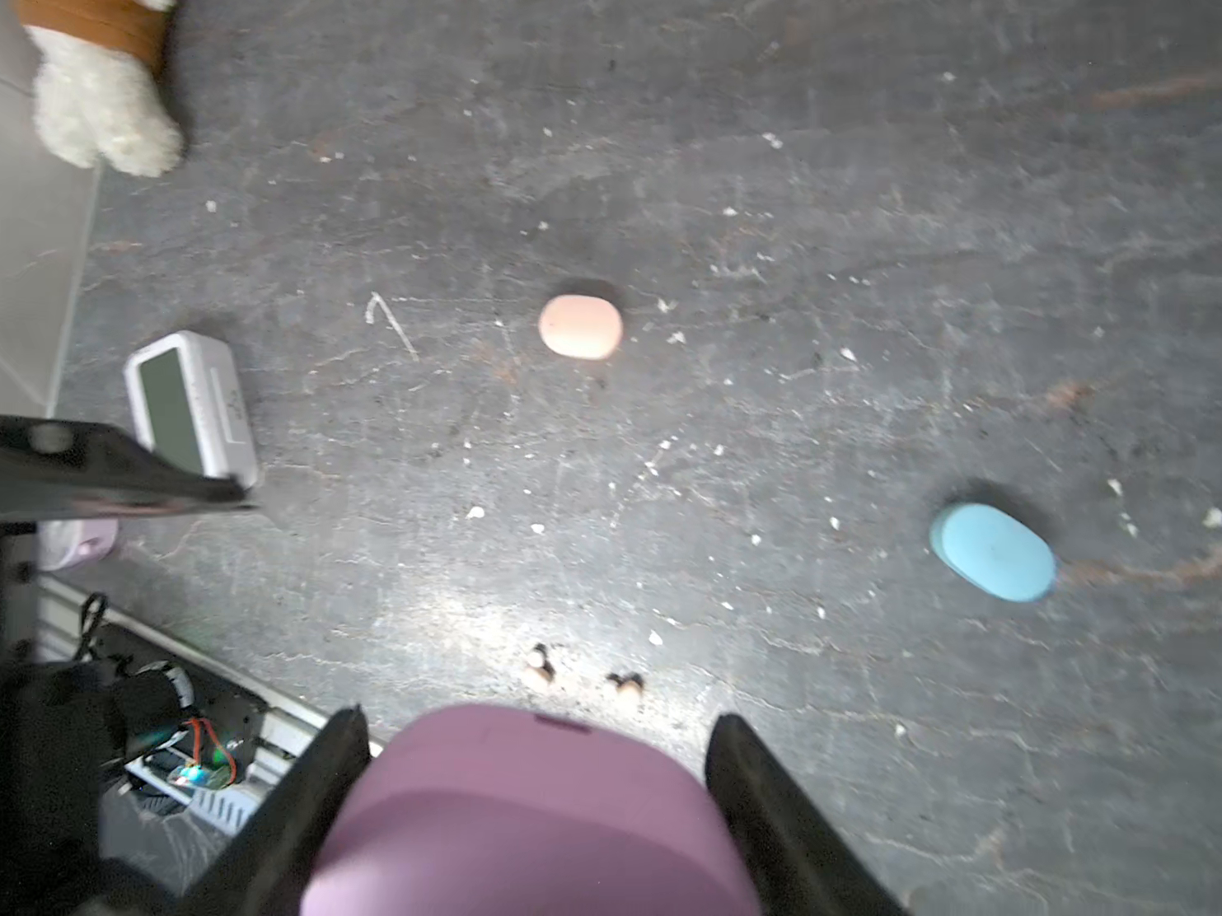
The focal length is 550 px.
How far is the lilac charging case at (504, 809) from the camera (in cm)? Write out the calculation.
Physical size ≈ 5.2 cm
Opposite edges: (341, 809), (718, 809)
Size in pixels = 718 - 341 = 377 px
Distance from the camera = focal length · physical size / size in pixels = 550 · 5.2 / 377 = 7.6 cm
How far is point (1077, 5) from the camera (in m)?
0.342
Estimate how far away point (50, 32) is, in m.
0.489
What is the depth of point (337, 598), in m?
0.473
